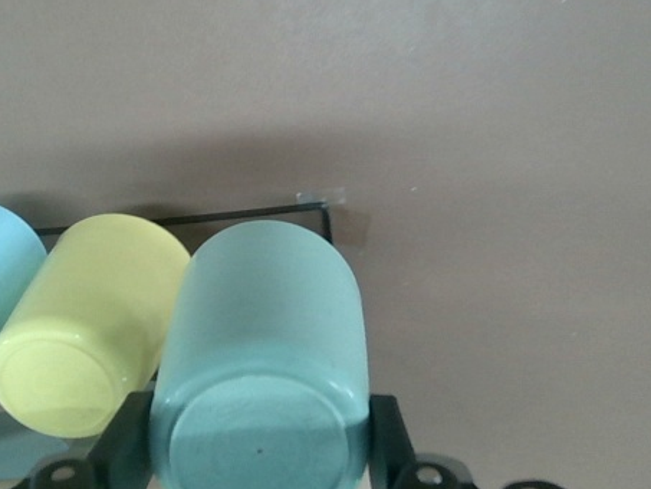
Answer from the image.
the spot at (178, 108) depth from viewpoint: 32.7 cm
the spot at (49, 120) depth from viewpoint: 32.7 cm
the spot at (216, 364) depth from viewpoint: 13.1 cm
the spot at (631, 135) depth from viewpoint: 34.1 cm
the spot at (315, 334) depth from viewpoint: 14.3 cm
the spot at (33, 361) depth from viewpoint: 20.3 cm
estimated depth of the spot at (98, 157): 33.4 cm
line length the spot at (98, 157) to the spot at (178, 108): 5.9 cm
